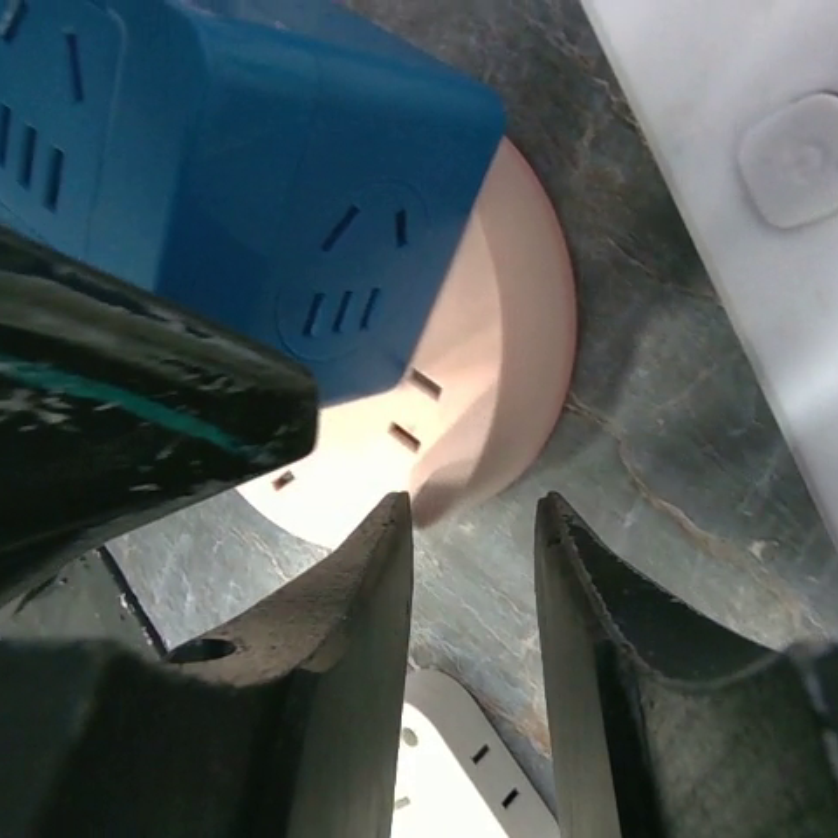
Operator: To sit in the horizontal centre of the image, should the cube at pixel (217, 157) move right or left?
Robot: right
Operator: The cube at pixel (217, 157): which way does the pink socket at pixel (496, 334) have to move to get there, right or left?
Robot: left
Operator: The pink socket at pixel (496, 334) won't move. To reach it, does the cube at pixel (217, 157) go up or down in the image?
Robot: down
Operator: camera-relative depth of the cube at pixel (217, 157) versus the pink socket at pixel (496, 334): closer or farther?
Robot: closer
